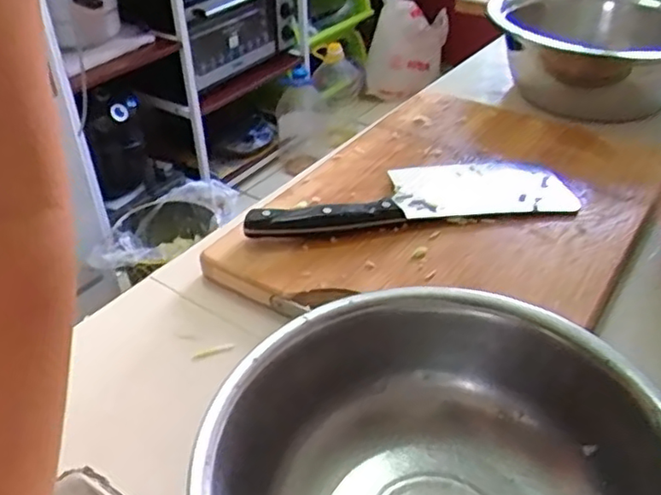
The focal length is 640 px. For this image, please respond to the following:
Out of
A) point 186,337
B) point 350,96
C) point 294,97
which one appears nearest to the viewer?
point 186,337

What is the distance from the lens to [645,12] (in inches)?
32.05

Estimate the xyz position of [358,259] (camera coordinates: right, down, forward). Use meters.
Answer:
(0.021, 0.010, 0.490)

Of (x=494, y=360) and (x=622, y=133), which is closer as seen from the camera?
(x=494, y=360)

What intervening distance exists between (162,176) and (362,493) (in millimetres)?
1562

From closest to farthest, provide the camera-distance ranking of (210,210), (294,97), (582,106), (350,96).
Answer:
(582,106) → (210,210) → (294,97) → (350,96)

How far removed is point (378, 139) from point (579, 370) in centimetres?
37.0

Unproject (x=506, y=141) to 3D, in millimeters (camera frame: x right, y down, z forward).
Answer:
(190, -115, 688)

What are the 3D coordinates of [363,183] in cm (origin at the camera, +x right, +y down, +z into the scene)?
(3.0, -5.8, 57.9)

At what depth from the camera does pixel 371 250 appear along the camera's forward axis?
49.6 cm

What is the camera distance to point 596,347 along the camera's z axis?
339 mm

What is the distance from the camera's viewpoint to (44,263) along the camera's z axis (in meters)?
0.242

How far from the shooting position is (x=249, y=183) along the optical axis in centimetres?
201.9

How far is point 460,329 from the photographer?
37.8cm

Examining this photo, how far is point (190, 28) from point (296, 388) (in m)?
1.543

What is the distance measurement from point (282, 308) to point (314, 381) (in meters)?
0.100

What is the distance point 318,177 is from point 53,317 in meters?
0.368

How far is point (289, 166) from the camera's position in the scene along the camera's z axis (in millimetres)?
2052

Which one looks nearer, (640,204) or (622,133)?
(640,204)

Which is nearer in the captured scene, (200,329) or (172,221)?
(200,329)

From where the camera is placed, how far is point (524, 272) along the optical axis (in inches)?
19.17

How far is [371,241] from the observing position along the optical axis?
50.1 centimetres

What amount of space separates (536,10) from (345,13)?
1721mm
